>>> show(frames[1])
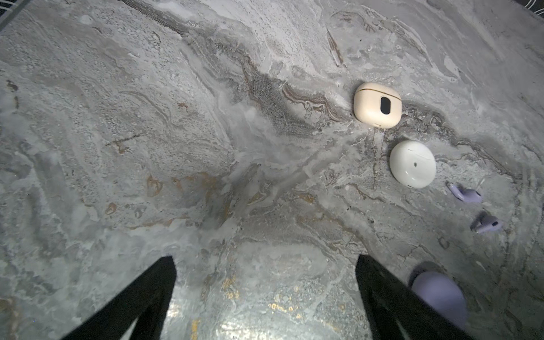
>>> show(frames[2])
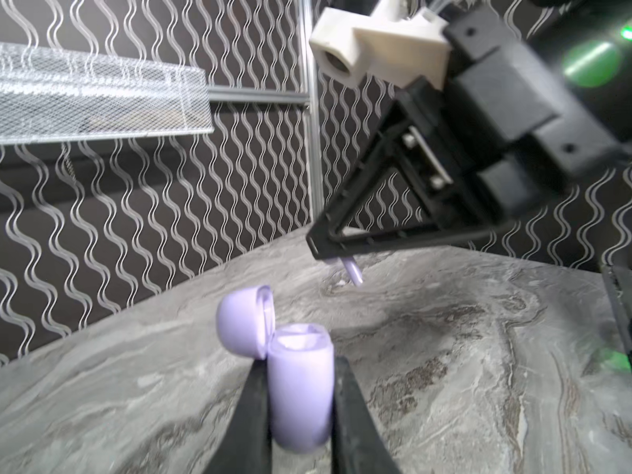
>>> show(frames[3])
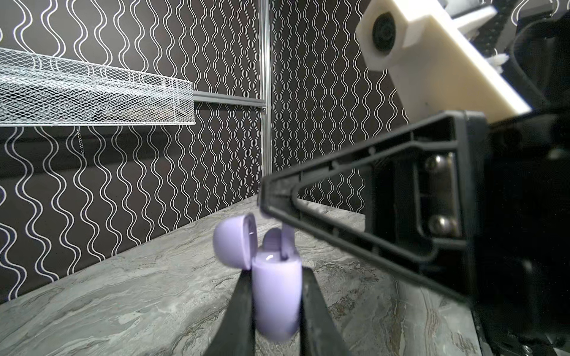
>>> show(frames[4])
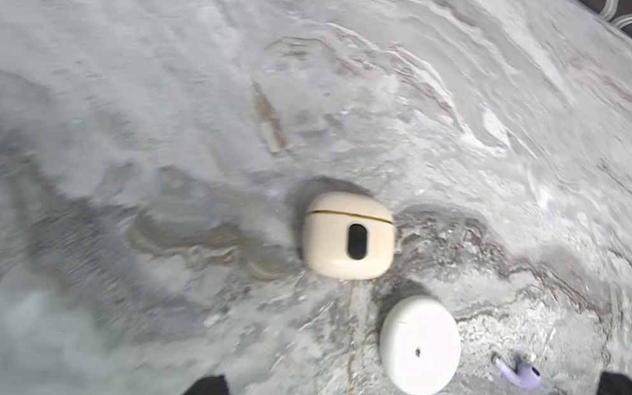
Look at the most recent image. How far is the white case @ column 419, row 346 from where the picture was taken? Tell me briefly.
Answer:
Looks like 24 centimeters.
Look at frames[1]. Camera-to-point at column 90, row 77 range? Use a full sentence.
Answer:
The camera is 17 centimeters from the point at column 90, row 77.
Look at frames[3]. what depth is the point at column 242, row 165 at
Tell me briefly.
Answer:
It's roughly 89 centimeters from the lens.
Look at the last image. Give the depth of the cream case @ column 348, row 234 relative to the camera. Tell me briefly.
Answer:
24 centimeters from the camera.
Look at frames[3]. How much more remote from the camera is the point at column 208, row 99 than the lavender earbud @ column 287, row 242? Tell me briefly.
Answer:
Depth difference is 62 centimeters.
